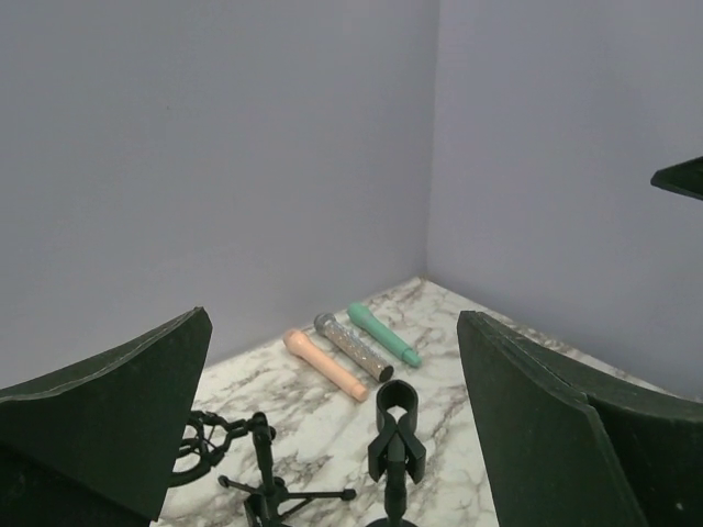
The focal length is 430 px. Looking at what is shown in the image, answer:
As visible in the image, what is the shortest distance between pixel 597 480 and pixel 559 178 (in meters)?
0.912

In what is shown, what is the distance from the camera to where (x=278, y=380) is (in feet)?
2.719

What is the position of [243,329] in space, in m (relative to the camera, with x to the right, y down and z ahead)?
(-0.233, 0.128, 0.903)

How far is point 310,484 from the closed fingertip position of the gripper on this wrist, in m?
0.561

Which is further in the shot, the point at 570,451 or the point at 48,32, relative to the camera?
the point at 48,32

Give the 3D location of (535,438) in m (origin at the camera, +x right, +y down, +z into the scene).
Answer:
(0.037, 0.035, 0.088)

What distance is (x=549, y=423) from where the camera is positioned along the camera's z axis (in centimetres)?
8.2

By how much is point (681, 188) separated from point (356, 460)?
546mm

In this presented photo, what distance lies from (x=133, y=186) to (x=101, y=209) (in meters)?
0.059

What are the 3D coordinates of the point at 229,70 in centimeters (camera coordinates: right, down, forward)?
(-20.8, -32.8, 70.8)

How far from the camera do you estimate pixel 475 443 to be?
686mm

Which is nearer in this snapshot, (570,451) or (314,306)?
(570,451)

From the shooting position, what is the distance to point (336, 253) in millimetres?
1000

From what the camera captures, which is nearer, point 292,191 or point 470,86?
point 292,191

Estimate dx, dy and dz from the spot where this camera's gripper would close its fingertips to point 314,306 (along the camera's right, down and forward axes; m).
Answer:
(-0.087, 0.071, 0.863)

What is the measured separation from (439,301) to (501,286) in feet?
0.505

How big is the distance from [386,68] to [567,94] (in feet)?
1.196

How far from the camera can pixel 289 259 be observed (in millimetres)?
919

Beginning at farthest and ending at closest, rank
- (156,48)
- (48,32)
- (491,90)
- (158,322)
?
(491,90), (158,322), (156,48), (48,32)

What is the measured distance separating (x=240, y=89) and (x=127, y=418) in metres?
0.734

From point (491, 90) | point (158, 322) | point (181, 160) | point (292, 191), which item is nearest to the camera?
point (181, 160)

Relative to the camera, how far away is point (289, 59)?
0.767m

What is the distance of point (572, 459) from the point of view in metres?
0.073

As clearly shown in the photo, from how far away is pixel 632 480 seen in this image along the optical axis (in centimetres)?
6.0

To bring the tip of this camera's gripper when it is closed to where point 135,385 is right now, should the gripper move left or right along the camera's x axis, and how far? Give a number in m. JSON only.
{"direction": "left", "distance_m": 0.044}

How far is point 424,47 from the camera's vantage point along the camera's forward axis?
0.962 m

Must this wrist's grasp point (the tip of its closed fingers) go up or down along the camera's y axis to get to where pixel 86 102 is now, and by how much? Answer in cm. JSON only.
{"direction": "up", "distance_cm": 25.2}
